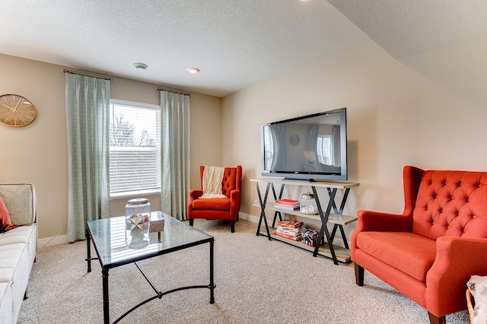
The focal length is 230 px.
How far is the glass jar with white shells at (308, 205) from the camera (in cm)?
286.7
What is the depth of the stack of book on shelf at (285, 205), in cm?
296.5
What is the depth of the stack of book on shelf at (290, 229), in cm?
295.9
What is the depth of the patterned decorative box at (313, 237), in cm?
271.4
